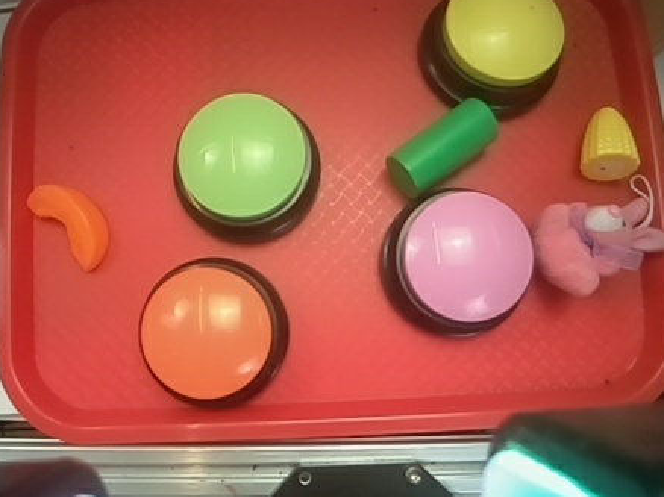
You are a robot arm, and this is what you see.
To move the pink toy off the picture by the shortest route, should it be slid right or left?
right
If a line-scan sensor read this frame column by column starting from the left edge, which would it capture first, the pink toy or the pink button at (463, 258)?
the pink button
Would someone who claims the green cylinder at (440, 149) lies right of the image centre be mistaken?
no
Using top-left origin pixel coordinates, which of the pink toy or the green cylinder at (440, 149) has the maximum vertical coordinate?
the pink toy
